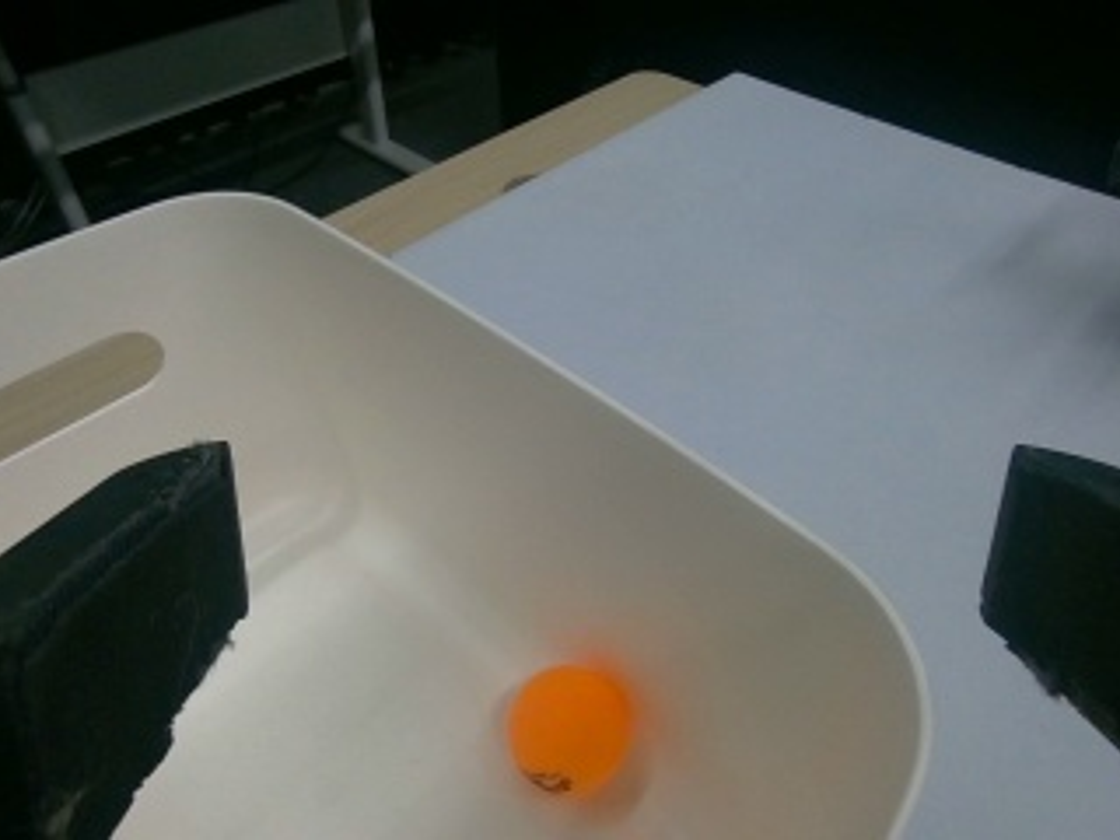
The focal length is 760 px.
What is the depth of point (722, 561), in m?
0.179
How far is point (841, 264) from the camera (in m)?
0.493
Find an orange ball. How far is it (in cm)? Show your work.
Position in the image: (568, 729)
Edges: (509, 729), (635, 729)
Span in pixels = 635 - 509 = 126 px
True span ≈ 4.1 cm
Depth = focal length · true span / span in pixels = 760 · 4.1 / 126 = 24.7 cm
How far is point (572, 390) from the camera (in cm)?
18.8
